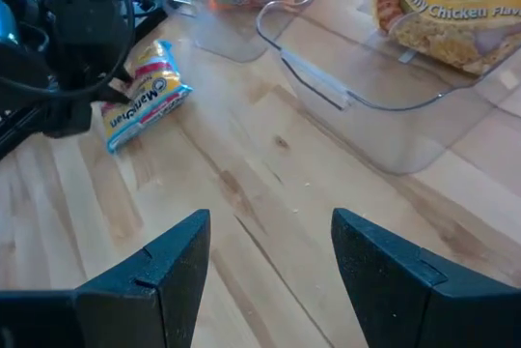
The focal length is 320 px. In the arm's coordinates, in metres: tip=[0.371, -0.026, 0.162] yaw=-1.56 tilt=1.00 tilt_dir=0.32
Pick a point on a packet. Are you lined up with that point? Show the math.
Packet: pixel (157, 92)
Where the gripper would land if lowered straight down: (357, 305)
Gap right in the picture ≈ -0.191 m
Gap up in the picture ≈ 0.260 m
Picture right, in the arm's axes = (cos(yaw), sin(yaw)) = (cos(-1.56), sin(-1.56)) = (0.011, -1.000)
Picture up, in the arm's axes = (-sin(yaw), cos(yaw)) = (1.000, 0.011)
Move = gap right × picture right + gap up × picture up = -0.191 × (0.011, -1.000) + 0.260 × (1.000, 0.011) = (0.258, 0.194) m
New position = tip + move = (0.371, -0.026) + (0.258, 0.194) = (0.629, 0.168) m
Length of the move = √(0.258² + 0.194²) = 0.323 m
Lined up (within 0.02 m)? 0.323 ≥ 0.02, so no
